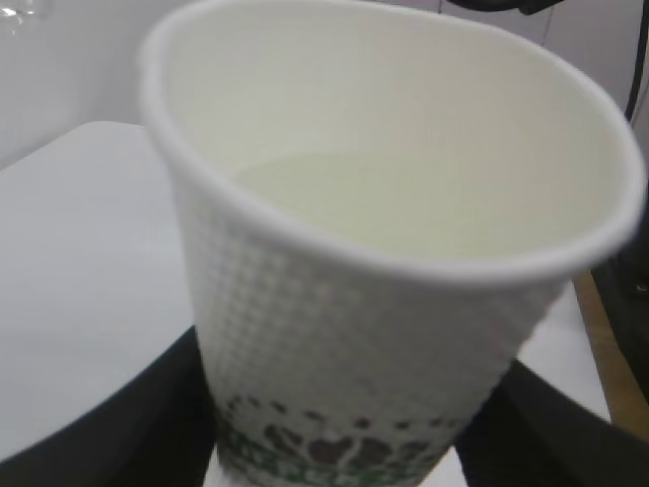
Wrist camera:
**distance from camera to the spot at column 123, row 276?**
about 39.7 cm

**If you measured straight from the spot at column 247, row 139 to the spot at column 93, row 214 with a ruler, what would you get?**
about 40.4 cm

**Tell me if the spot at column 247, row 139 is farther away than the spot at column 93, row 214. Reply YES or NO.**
NO

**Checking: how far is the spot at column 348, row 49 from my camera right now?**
about 11.6 cm

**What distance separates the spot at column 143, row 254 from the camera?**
about 42.1 cm

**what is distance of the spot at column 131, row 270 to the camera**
about 40.3 cm

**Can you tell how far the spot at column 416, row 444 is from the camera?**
about 8.0 cm

